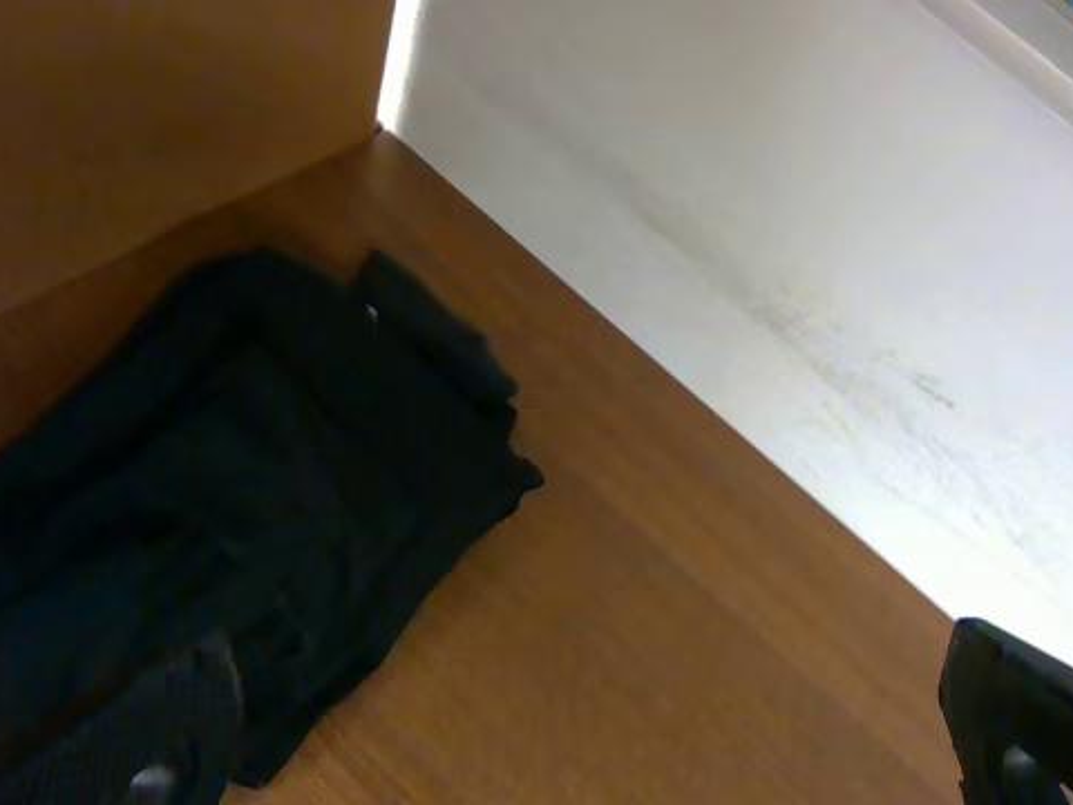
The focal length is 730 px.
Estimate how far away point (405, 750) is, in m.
0.449
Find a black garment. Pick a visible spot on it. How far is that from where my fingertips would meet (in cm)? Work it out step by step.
Where the fingertips would meet: pixel (588, 661), depth ≈ 9.5 cm
Black garment: pixel (253, 488), depth ≈ 42.0 cm
Ahead = object depth - fingertip depth = 42.0 - 9.5 = 32.5 cm
Right of the fingertips ≈ -19.7 cm
Down from the fingertips ≈ 1.5 cm
Straight-line distance = √(ahead² + right² + down²) = √(32.5² + (-19.7)² + 1.5²) = 38.0 cm
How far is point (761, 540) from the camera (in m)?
0.629
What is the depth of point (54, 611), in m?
0.359
